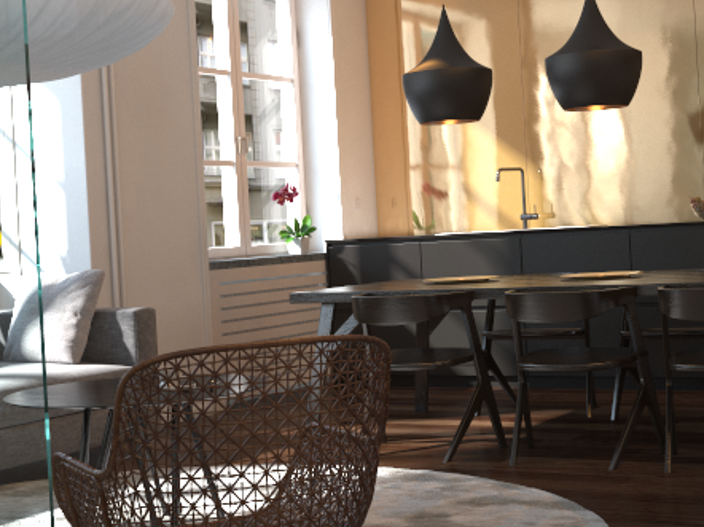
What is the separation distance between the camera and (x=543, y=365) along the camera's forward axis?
17.8ft

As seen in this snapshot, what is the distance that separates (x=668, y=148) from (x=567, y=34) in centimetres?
93

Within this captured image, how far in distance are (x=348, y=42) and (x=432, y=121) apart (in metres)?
2.50

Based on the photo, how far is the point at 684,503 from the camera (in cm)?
463

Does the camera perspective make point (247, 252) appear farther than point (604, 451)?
Yes

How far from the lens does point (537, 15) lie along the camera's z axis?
855 cm

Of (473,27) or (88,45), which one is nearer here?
(88,45)

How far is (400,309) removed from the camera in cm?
566

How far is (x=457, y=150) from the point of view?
886 centimetres

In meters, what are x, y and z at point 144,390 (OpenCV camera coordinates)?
(-0.44, 0.27, 2.98)

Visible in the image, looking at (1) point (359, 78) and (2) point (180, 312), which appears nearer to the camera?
(2) point (180, 312)

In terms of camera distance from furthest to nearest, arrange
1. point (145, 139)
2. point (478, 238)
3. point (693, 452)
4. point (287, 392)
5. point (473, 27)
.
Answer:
point (473, 27)
point (478, 238)
point (145, 139)
point (693, 452)
point (287, 392)

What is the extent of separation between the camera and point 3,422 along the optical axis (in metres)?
2.33

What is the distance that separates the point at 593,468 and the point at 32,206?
11.4ft

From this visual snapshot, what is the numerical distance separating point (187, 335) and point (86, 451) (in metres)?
2.82

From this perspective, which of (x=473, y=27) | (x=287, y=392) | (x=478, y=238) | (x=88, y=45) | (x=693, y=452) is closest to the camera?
(x=287, y=392)

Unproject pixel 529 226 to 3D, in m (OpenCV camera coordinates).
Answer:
(1.08, -0.23, 8.65)

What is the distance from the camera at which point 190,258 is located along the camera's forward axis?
24.3ft

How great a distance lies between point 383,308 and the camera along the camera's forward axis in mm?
5691

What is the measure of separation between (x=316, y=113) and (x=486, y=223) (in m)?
1.27

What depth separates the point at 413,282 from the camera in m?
6.70

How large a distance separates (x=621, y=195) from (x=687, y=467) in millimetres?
3289

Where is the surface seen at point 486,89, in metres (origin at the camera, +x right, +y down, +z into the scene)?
(0.60, -0.78, 6.35)
